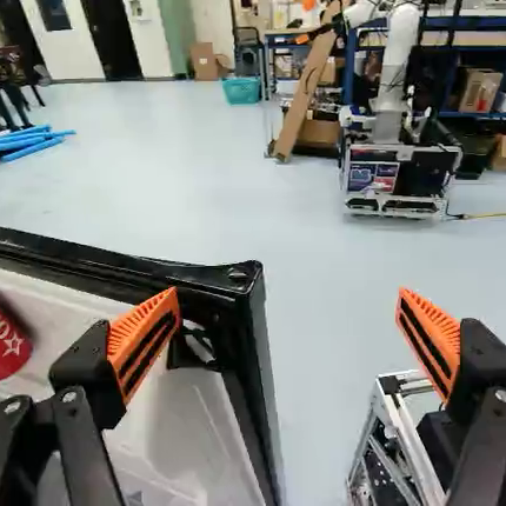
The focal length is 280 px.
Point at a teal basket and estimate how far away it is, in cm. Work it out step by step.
Position in the image: (241, 88)
Edge pixels: (224, 91), (259, 91)
Size in pixels = 259 - 224 = 35 px
Physical size ≈ 49.4 cm
Distance = focal length * physical size / size in pixels = 280 * 49.4 / 35 = 395.2 cm
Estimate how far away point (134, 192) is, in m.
1.99
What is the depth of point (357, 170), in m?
1.49
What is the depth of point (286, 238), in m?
1.53
